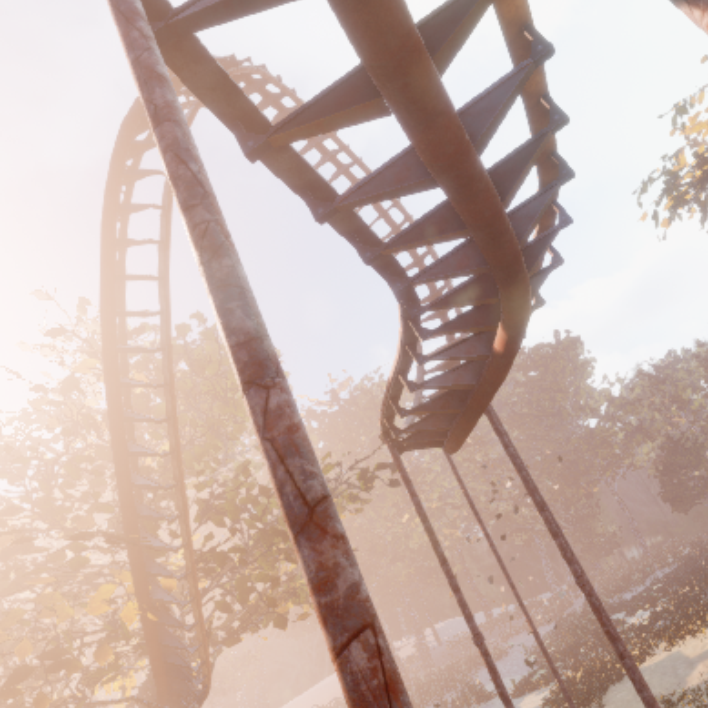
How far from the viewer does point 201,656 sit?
1912 centimetres

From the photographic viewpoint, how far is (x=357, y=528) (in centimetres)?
6377

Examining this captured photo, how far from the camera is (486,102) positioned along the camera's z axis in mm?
4173

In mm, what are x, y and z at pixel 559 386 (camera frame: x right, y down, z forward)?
(24083, 3728, 65898)

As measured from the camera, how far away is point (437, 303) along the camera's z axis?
22.1 ft

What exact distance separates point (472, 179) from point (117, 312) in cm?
1321

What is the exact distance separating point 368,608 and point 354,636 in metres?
0.08

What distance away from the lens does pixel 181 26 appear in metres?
3.08

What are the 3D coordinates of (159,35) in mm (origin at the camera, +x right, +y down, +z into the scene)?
(-1023, -1703, 3114)

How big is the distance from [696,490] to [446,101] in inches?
2150

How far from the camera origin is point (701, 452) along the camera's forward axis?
162ft

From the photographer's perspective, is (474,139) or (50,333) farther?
(50,333)

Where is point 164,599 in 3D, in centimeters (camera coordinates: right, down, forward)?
(-504, 664, 1761)

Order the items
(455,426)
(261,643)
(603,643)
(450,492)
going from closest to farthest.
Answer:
(455,426), (603,643), (261,643), (450,492)

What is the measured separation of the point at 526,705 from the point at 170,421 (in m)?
25.3

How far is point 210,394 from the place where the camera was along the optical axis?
74.0 ft

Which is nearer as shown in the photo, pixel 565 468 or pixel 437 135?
pixel 437 135

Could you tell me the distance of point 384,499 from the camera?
6588 cm

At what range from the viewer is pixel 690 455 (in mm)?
48192

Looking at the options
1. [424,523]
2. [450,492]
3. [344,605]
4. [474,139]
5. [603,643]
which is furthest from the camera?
[450,492]

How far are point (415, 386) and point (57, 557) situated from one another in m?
14.7

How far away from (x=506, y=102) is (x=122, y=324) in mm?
14598

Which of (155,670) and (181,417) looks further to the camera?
(181,417)
